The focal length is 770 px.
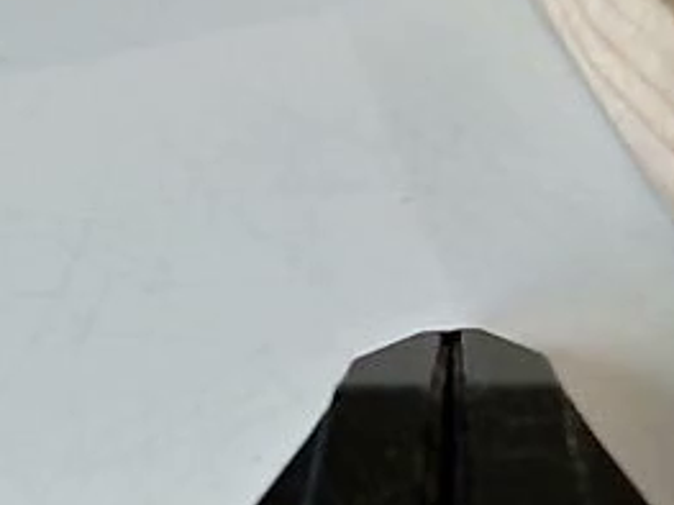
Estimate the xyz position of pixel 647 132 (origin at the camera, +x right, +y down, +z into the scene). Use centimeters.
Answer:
(4.3, -1.7, 10.5)

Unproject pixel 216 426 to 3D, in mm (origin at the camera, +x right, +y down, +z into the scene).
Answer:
(-15, 22, 99)

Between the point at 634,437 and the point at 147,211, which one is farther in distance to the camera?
the point at 147,211

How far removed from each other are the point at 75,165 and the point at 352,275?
50 millimetres

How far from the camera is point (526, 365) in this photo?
0.085m

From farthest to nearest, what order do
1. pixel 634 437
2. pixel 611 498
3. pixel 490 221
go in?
pixel 490 221 > pixel 634 437 > pixel 611 498

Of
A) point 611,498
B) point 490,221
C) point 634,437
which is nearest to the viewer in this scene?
point 611,498

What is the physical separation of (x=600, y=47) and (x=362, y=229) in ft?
0.147

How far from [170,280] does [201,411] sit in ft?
0.071

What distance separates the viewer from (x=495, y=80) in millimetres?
126

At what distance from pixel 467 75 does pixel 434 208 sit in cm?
2.8

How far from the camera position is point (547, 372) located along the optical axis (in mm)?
83

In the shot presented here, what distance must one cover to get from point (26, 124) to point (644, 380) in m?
0.105

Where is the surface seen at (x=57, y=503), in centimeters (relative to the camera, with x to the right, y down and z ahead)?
(-3.3, 3.0, 9.7)

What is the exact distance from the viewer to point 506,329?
0.100 meters

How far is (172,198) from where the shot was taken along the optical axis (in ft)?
0.402

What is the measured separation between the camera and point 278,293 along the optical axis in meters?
0.109

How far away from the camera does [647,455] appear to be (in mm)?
86

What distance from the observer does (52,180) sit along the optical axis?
0.420 ft

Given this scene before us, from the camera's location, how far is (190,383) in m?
0.103

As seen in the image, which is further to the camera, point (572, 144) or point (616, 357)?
point (572, 144)

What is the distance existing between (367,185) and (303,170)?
0.035ft

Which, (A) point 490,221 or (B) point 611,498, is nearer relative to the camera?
(B) point 611,498
